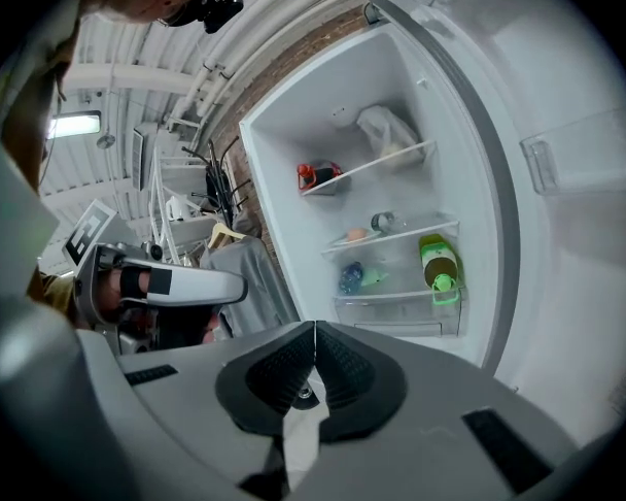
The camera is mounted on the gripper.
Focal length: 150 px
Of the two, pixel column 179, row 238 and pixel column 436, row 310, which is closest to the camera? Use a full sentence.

Pixel column 179, row 238 and pixel column 436, row 310 differ in depth, and the closer of them is pixel column 436, row 310.

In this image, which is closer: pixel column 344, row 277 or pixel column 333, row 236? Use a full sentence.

Comparing pixel column 344, row 277 and pixel column 333, row 236, the smaller distance from the camera belongs to pixel column 344, row 277.

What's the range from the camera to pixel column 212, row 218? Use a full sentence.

Pixel column 212, row 218 appears at a camera distance of 102.5 centimeters.

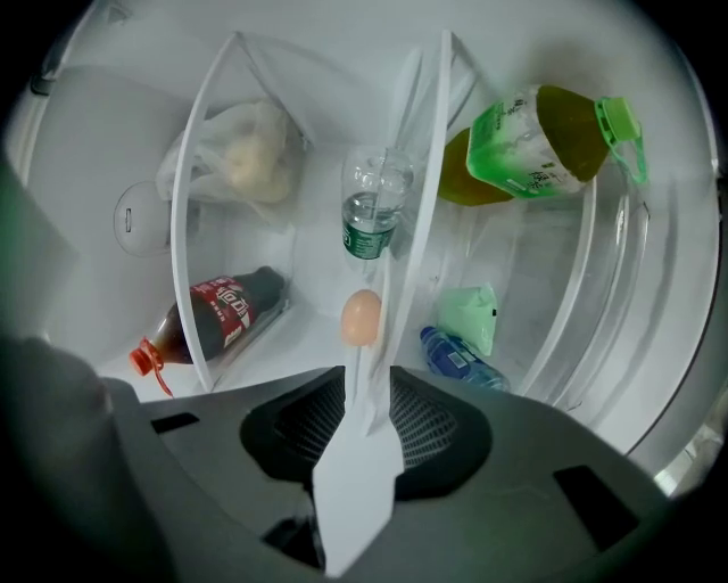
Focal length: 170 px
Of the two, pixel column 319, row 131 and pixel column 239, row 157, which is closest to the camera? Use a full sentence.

Pixel column 319, row 131 and pixel column 239, row 157 differ in depth, and the closer of them is pixel column 239, row 157.

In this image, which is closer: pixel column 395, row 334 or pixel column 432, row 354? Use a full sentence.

Comparing pixel column 395, row 334 and pixel column 432, row 354, the smaller distance from the camera belongs to pixel column 395, row 334.

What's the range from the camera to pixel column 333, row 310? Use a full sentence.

Pixel column 333, row 310 appears at a camera distance of 41.3 centimeters.

